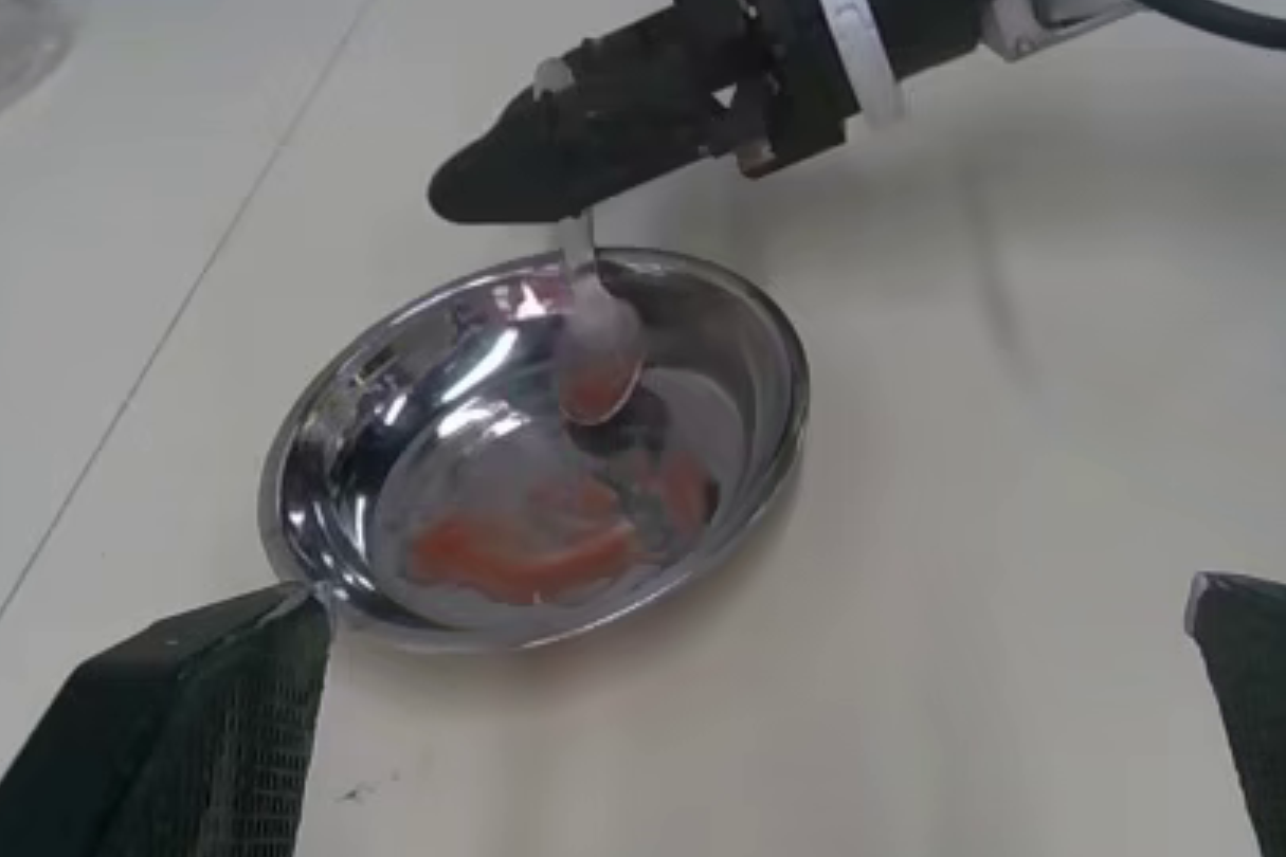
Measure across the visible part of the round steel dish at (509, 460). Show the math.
True size: about 13.5 cm
Opposite edges: (272, 555), (797, 345)
Size in pixels = sqrt((797 - 272)^2 + (555 - 345)^2) = 565 px
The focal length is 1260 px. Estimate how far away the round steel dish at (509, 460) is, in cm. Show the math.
Distance = focal length * true size / size in pixels = 1260 * 13.5 / 565 = 30.1 cm
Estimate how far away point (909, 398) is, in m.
0.32
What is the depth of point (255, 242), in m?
0.46
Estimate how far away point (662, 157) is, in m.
0.30
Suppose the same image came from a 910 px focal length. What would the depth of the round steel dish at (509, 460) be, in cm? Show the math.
Distance = focal length * true size / size in pixels = 910 * 13.5 / 565 = 21.7 cm
